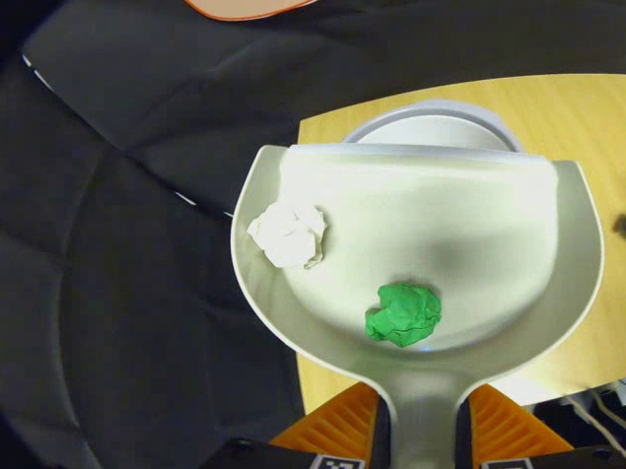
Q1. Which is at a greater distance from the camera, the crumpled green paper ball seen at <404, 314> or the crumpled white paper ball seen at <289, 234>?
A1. The crumpled white paper ball is further away.

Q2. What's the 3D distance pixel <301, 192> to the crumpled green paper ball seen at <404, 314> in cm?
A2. My estimate is 9.6 cm.

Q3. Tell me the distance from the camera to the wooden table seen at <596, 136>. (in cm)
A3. I'd estimate 34.7 cm.

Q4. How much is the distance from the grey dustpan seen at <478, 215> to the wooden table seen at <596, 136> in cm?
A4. Best guess: 46.3 cm.

